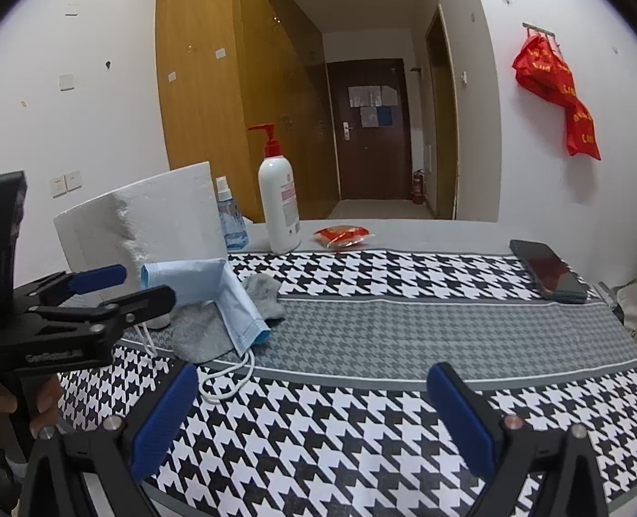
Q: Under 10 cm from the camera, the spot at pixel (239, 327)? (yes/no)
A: no
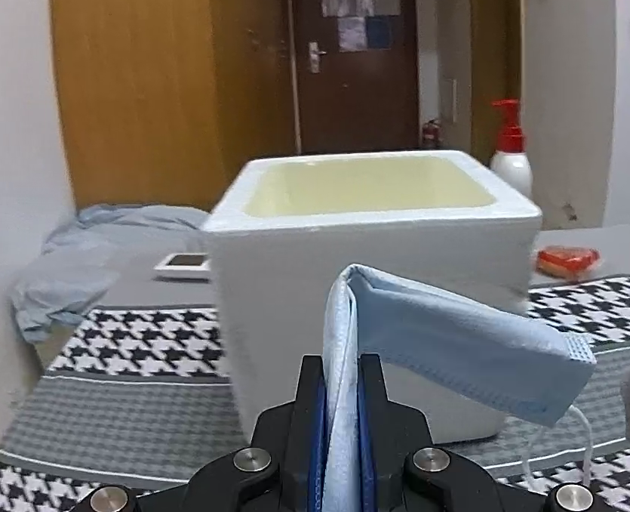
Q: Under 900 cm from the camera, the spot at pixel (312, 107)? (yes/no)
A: yes
